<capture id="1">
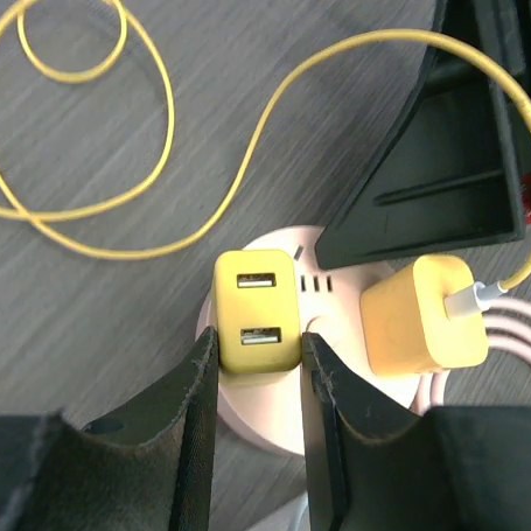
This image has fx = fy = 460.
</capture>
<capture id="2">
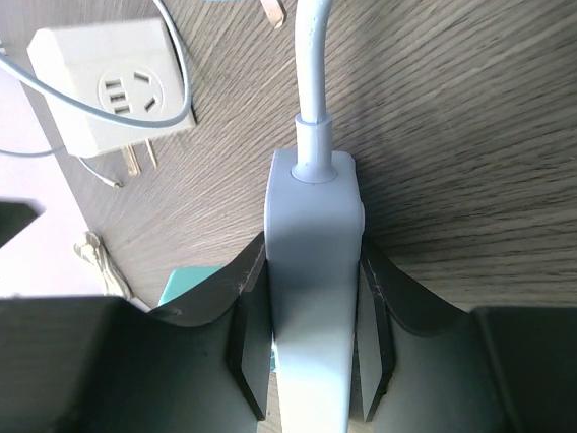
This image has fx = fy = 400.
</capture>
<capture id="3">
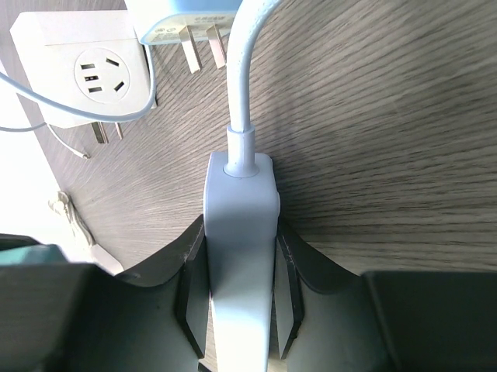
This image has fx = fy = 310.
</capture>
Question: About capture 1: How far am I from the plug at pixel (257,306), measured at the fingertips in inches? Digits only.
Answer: 0.6

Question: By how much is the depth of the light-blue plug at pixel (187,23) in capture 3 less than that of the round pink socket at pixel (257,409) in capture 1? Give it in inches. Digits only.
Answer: 3.3

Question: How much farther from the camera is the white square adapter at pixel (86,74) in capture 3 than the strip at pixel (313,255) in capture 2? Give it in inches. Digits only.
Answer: 2.3

